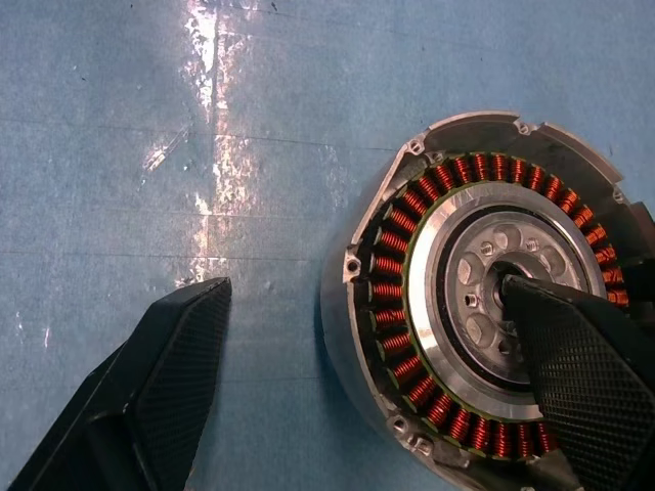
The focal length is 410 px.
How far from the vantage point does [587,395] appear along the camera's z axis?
2.80 inches

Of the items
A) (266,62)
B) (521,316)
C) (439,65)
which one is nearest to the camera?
(521,316)

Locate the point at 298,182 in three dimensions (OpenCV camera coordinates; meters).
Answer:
(-0.008, -0.020, 0.126)

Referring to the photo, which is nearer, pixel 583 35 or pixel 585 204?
pixel 585 204

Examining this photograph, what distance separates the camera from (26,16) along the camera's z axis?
113 mm

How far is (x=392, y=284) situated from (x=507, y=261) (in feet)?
0.110

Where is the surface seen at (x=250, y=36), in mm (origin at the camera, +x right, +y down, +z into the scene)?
(-24, -69, 131)

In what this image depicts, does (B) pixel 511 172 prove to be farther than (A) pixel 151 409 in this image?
Yes

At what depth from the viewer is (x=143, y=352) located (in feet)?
0.215

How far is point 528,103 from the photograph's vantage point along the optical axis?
162 mm

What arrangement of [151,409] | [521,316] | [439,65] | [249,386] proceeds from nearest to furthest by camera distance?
[151,409] → [521,316] → [249,386] → [439,65]

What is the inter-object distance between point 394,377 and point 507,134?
0.073 m

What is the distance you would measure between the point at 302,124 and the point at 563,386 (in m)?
0.100

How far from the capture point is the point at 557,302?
0.080 metres

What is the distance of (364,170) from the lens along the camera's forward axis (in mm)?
132

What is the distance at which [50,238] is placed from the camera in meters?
0.104

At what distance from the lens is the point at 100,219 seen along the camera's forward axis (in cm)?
10.9

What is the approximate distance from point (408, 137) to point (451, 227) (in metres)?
0.048

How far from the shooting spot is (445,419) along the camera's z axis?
0.095m

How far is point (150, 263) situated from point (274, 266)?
3.4 cm

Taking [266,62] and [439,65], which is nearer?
[266,62]

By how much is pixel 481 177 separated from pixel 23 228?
0.401ft

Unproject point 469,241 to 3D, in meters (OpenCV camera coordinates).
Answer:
(0.038, -0.001, 0.106)
